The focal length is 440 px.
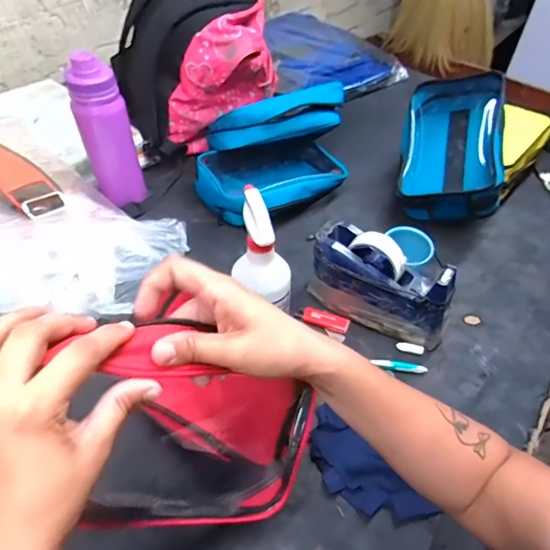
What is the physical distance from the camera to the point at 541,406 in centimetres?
53.6

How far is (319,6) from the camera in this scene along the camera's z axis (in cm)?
164.2

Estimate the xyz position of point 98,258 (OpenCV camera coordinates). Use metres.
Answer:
(-0.257, -0.020, 0.675)

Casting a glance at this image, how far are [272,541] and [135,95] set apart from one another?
0.80 metres

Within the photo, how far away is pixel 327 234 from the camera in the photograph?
2.020 feet

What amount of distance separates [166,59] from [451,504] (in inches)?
31.67

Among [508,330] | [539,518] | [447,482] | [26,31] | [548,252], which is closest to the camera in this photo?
[539,518]

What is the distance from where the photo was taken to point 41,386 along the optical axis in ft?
0.73

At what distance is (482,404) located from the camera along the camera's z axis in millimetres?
540

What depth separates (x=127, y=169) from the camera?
0.79 meters

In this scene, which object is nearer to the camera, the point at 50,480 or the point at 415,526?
the point at 50,480

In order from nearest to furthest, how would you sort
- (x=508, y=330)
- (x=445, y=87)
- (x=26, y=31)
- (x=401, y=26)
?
(x=508, y=330) < (x=445, y=87) < (x=26, y=31) < (x=401, y=26)

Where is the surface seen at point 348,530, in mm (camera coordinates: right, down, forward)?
(79, 275, 439)

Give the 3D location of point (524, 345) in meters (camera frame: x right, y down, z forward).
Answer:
(0.368, 0.104, 0.612)

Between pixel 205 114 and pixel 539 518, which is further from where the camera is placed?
pixel 205 114

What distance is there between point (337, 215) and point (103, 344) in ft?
2.00

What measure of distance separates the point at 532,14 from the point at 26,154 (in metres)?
1.90

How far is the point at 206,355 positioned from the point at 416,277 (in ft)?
1.32

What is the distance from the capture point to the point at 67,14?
3.658ft

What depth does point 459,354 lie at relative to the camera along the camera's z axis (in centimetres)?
59.4

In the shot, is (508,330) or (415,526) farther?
(508,330)

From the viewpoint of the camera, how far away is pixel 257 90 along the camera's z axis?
93.9cm

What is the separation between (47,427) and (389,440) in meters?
0.23
